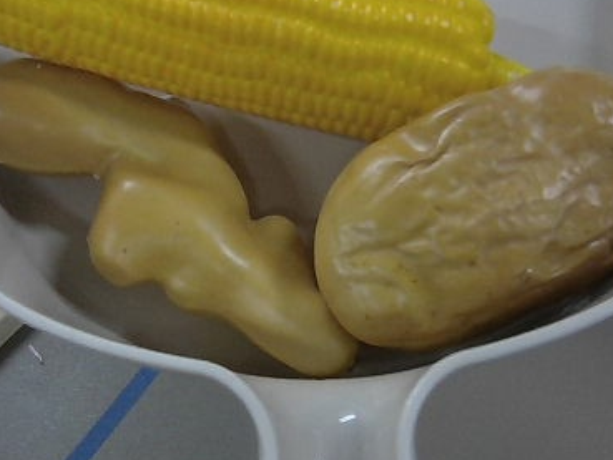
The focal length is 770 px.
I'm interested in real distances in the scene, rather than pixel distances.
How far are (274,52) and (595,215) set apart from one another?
85 millimetres

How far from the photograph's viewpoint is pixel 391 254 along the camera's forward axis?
0.173m

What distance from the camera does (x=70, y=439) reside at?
0.382 meters

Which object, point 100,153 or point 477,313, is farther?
point 100,153

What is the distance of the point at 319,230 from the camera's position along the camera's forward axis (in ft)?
0.598

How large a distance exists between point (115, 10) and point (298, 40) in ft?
0.148

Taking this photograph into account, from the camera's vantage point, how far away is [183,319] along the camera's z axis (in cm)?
20.1

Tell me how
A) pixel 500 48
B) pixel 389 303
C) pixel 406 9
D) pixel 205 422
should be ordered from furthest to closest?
pixel 205 422
pixel 500 48
pixel 406 9
pixel 389 303

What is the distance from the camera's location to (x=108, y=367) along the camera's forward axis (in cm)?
41.0

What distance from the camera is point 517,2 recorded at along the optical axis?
244 mm

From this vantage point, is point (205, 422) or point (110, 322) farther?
point (205, 422)

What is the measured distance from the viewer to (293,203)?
0.224 meters

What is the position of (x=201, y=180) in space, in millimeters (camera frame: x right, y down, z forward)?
(-27, -13, 196)

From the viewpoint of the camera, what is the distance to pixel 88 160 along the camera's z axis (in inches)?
7.82

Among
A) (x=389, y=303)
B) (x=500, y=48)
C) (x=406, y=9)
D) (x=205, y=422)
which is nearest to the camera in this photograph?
(x=389, y=303)

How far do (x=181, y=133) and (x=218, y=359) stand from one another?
0.195ft

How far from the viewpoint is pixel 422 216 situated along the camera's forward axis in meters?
0.173

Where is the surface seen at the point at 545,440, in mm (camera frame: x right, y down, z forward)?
(119, 105, 386)

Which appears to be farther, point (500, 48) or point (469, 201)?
point (500, 48)

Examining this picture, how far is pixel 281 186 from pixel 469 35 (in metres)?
0.067

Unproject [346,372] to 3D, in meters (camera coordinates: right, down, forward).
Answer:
(0.010, 0.034, 0.185)

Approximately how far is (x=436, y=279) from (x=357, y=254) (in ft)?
0.059

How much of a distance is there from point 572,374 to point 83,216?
0.297 meters
